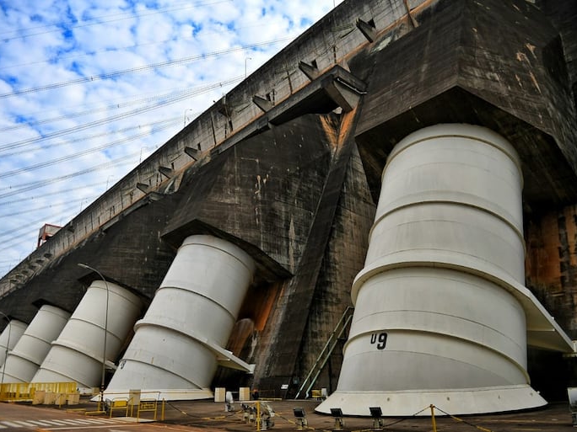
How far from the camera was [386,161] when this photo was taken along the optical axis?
17.2 metres

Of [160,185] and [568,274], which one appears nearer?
[568,274]

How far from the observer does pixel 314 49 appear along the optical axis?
33589 mm

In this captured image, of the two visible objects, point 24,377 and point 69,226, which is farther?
point 69,226

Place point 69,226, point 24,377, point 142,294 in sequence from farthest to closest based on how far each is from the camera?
point 69,226
point 24,377
point 142,294

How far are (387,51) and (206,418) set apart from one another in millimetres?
14694

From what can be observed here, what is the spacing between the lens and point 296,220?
84.0 ft

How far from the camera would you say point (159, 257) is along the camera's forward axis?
3177 centimetres

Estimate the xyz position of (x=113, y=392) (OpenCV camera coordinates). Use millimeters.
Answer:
(-7522, 7575, 20638)

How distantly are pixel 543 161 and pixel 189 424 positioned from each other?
1319 centimetres

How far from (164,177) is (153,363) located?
28.4m

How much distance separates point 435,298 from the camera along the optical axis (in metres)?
12.2

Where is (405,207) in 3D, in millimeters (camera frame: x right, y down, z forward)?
(3369, -244, 14086)

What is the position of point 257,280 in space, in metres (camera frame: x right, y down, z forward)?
(-1.69, 3.51, 26.54)

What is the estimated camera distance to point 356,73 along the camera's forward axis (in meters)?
30.3

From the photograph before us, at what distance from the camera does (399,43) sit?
18.7m

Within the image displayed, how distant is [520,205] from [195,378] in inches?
588

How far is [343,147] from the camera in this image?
91.6 feet

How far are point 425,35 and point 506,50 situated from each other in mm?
2846

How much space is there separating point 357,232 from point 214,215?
7408mm

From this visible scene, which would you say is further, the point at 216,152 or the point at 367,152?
the point at 216,152

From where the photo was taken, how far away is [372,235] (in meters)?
15.4

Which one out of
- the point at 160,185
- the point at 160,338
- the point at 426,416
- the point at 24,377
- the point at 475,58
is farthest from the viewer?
the point at 160,185
